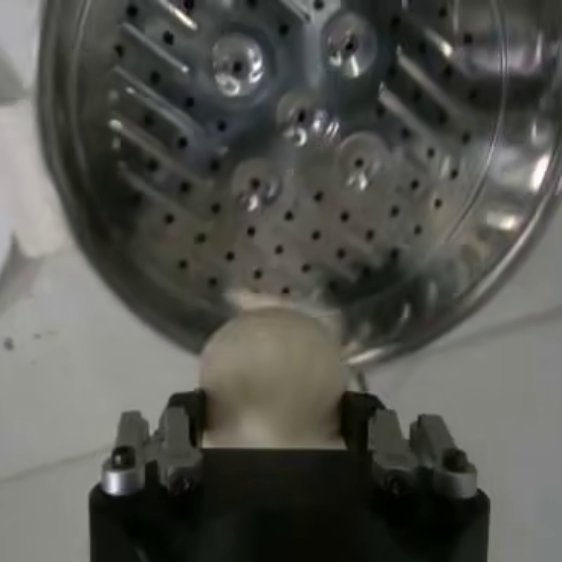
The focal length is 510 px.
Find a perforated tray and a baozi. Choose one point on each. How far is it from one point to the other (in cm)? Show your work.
Perforated tray: at (304, 138), depth ~ 33.9 cm
Baozi: at (271, 373), depth ~ 21.7 cm
Offset across the image ~ 13.9 cm
Depth offset = 33.9 - 21.7 = 12.2 cm
Straight-line distance = sqrt(offset across the image**2 + depth offset**2) = sqrt(13.9**2 + 12.2**2) = 18.5 cm
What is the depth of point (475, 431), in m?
0.644
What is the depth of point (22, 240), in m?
0.288
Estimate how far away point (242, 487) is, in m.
0.149
